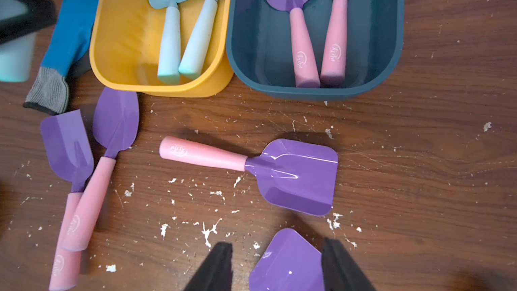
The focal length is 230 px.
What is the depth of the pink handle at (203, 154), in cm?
26.9
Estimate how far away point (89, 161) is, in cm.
30.5
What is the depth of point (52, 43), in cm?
34.4
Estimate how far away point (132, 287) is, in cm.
27.6
